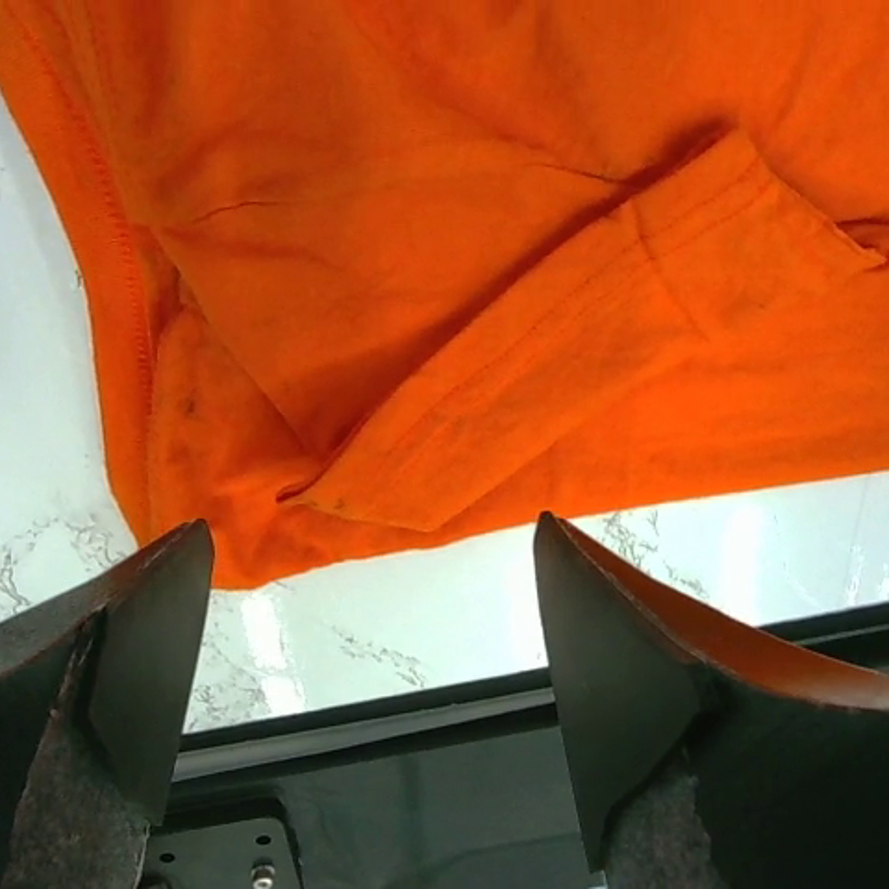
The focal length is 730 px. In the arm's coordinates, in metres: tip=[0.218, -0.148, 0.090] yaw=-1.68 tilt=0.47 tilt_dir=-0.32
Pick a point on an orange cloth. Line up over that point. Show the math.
Orange cloth: at (443, 273)
Spot straight below the gripper: (345, 412)
Gap right in the image ≈ 0.028 m
Gap up in the image ≈ 0.039 m
Image right, in the arm's axes = (cos(yaw), sin(yaw)) = (cos(-1.68), sin(-1.68)) = (-0.109, -0.994)
Image up, in the arm's axes = (-sin(yaw), cos(yaw)) = (0.994, -0.109)
Move = gap right · image right + gap up · image up = 0.028 · (-0.109, -0.994) + 0.039 · (0.994, -0.109) = (0.036, -0.032) m
Target = tip + move = (0.218, -0.148) + (0.036, -0.032) = (0.254, -0.180) m
Length of the move = √(0.036² + (-0.032)²) = 0.048 m
Lined up to begin with (within 0.02 m)? 0.048 ≥ 0.02, so no
